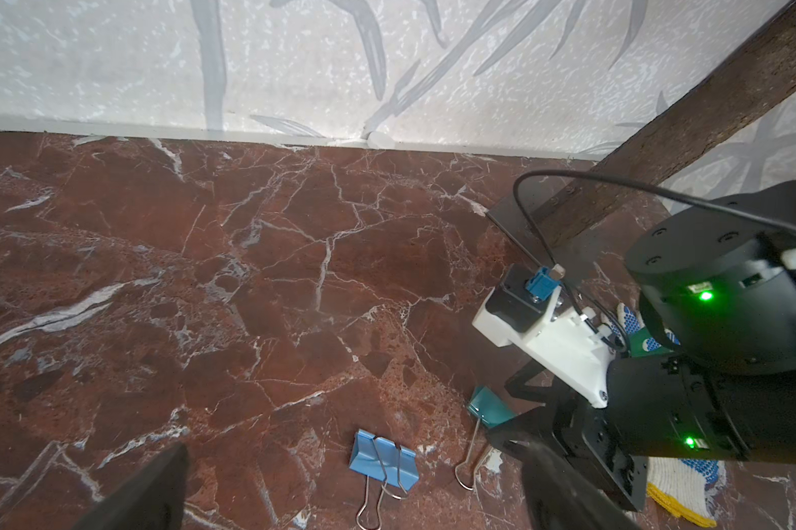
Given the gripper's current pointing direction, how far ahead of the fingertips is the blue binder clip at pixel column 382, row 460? 108 mm
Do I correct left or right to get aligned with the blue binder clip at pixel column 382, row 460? right
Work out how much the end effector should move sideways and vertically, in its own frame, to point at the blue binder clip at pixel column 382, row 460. right by 23 mm, down by 149 mm
